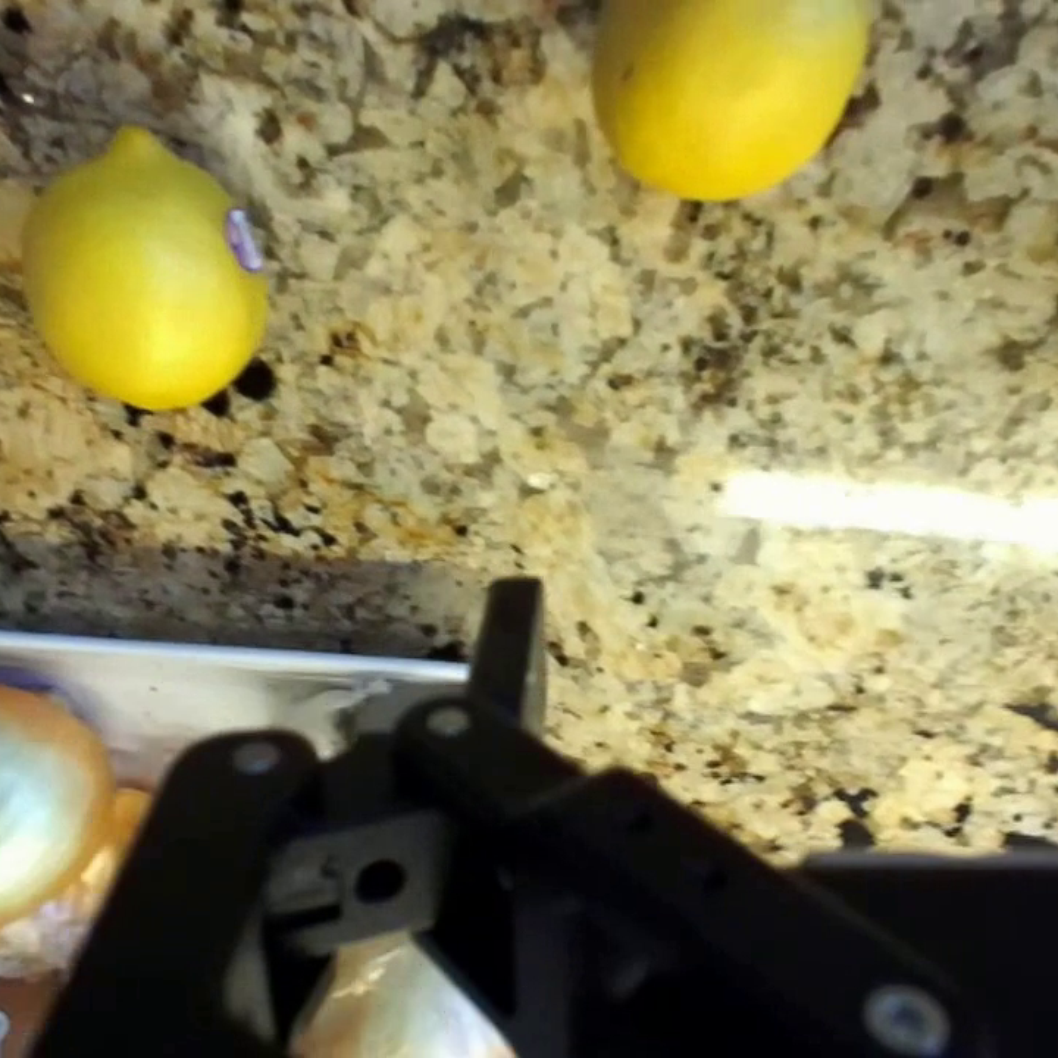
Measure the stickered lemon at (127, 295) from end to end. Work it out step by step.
Real size: about 5.9 cm
Opposite edges: (59, 364), (228, 195)
Apparent size = sqrt((228 - 59)^2 + (364 - 195)^2) = 239 px
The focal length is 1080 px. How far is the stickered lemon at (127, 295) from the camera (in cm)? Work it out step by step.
Distance = focal length * real size / apparent size = 1080 * 5.9 / 239 = 26.7 cm
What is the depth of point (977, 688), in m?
0.350
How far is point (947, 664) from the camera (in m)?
0.346
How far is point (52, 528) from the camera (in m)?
0.372
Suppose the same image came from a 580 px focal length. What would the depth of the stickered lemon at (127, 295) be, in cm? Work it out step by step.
Distance = focal length * real size / apparent size = 580 * 5.9 / 239 = 14.3 cm
